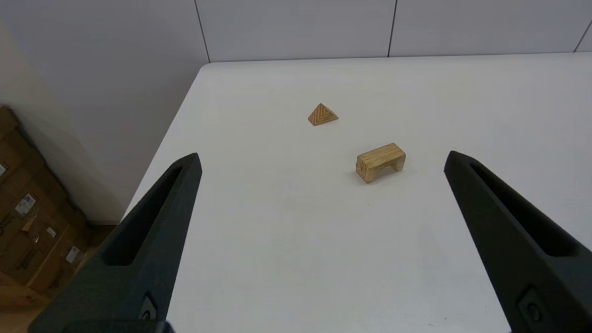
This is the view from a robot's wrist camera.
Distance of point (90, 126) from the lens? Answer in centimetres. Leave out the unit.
88.4
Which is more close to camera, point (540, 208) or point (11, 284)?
point (540, 208)
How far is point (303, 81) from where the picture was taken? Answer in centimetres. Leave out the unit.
64.7
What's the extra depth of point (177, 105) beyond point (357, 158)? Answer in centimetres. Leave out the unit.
37.8
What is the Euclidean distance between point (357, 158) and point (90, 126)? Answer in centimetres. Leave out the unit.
78.2
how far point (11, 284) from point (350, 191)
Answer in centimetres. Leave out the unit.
107.8
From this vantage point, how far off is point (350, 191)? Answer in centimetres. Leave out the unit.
43.0
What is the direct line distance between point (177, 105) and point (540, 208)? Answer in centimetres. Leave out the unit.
76.0
